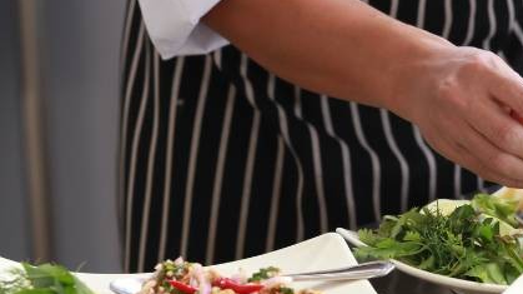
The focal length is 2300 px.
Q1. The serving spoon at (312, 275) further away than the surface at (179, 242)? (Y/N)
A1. N

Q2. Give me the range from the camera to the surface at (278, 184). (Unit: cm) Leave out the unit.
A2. 211.1

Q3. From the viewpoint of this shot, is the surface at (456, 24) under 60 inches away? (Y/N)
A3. N

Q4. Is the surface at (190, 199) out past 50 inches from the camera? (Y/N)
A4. Y

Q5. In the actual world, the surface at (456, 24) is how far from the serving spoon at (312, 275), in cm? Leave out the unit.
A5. 66.7

